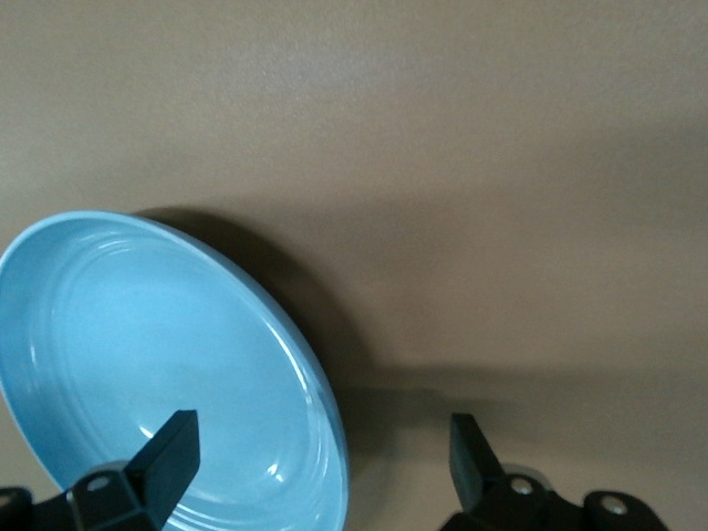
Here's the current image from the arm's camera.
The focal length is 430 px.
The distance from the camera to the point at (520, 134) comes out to 13.0 centimeters.
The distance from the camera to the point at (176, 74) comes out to 16.2 centimeters.
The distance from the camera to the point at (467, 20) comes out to 12.5 centimeters.
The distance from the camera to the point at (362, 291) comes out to 16.4 centimeters.
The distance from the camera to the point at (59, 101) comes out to 18.4 centimeters.
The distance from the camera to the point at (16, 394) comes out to 23.1 centimeters.
